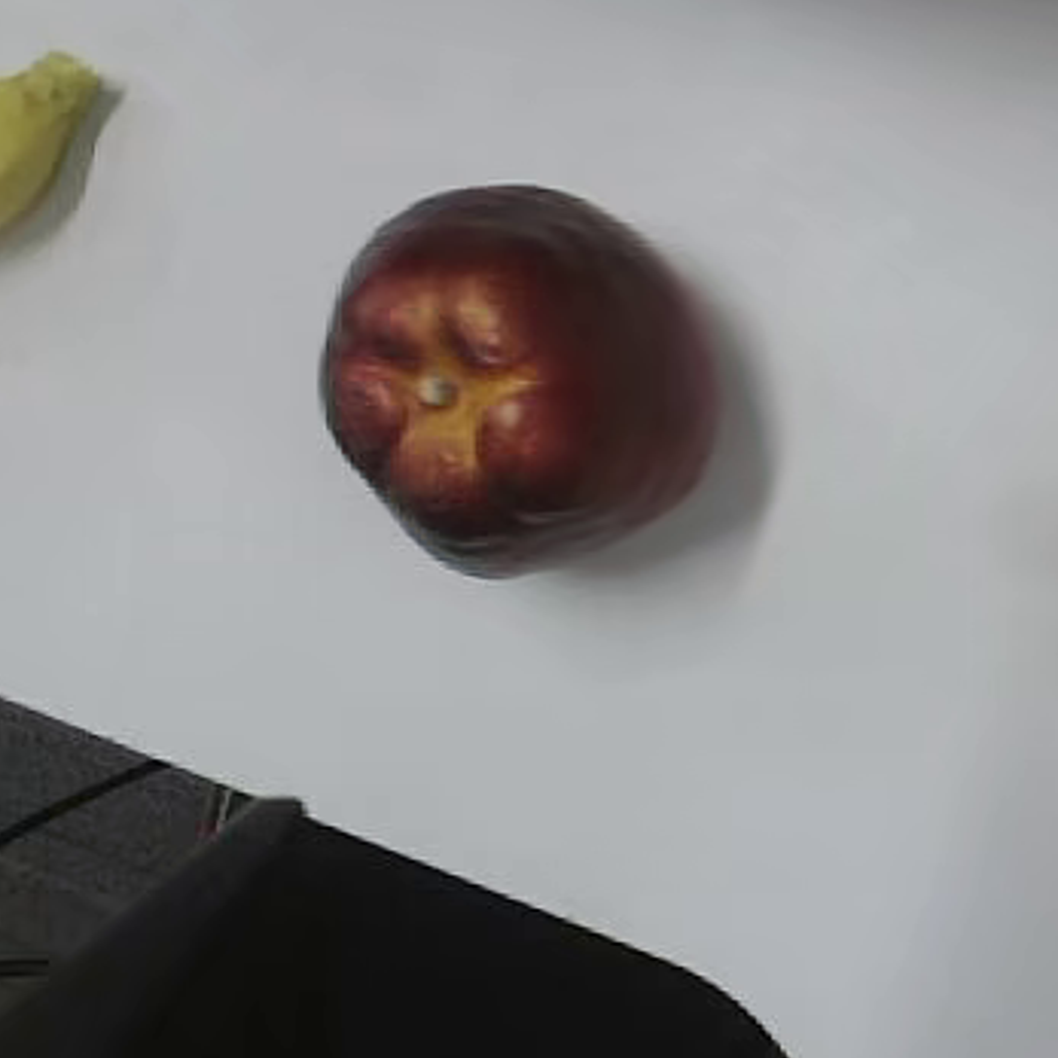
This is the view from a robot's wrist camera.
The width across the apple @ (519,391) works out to 6.8 cm.
